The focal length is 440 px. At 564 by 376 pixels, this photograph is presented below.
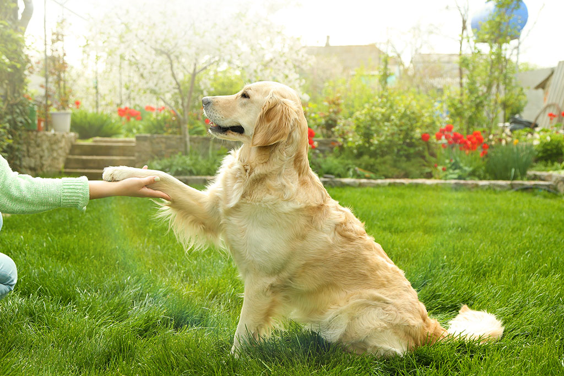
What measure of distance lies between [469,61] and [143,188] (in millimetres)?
8059

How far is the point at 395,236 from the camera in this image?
12.7 feet

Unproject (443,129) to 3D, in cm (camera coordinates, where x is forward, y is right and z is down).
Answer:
(802, 294, -107)

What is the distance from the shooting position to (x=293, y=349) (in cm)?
203

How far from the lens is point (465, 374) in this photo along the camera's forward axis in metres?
1.87

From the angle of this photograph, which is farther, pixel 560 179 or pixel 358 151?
pixel 358 151

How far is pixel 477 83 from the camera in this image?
862 centimetres

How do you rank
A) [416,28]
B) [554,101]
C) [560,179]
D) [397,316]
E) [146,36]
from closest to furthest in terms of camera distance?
[397,316]
[560,179]
[146,36]
[554,101]
[416,28]

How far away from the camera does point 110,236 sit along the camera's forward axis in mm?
3730

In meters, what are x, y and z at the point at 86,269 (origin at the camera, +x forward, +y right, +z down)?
(2.85, -1.27, 0.53)

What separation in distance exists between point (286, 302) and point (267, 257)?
0.99ft

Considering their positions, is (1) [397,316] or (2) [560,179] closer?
(1) [397,316]

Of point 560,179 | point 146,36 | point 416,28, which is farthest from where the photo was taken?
point 416,28

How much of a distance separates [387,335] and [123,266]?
1.89m

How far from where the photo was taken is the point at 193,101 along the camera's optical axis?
9492 mm

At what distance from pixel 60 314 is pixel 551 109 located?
44.6 ft

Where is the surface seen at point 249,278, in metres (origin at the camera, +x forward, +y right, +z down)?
(2.12, -0.16, 0.44)

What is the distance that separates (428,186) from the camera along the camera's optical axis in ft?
22.0

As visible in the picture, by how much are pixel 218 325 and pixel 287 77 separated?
26.4 ft

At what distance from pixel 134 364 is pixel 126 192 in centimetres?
77

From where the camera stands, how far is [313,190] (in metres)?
2.18

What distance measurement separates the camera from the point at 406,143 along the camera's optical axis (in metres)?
8.23

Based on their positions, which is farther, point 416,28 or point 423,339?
point 416,28
